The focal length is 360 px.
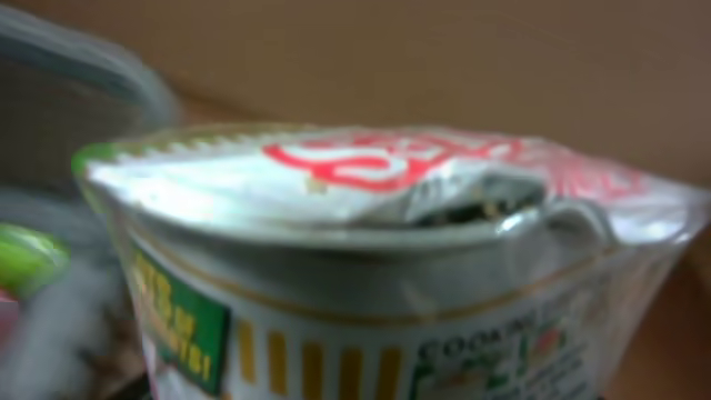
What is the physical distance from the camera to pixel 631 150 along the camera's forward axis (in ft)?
2.115

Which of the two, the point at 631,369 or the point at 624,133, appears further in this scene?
the point at 631,369

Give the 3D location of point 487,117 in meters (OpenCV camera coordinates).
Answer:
(0.221, -0.142, 0.610)

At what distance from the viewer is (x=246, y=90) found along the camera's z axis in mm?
611

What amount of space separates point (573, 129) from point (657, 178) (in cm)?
24.6

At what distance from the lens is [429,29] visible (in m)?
0.491

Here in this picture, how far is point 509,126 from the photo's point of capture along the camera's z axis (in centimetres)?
62.3

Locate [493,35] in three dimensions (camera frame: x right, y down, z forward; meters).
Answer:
(0.187, -0.226, 0.488)

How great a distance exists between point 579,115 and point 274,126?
526mm

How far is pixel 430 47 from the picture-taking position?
1.682 ft

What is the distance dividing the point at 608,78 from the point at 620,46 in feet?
0.173

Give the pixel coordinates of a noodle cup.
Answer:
(367, 267)

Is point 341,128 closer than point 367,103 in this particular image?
No

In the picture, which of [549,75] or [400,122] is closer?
[549,75]

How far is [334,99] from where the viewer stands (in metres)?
0.610

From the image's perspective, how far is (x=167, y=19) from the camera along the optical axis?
1.678 ft

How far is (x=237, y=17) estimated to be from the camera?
19.69 inches

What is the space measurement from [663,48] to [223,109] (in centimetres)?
67.7
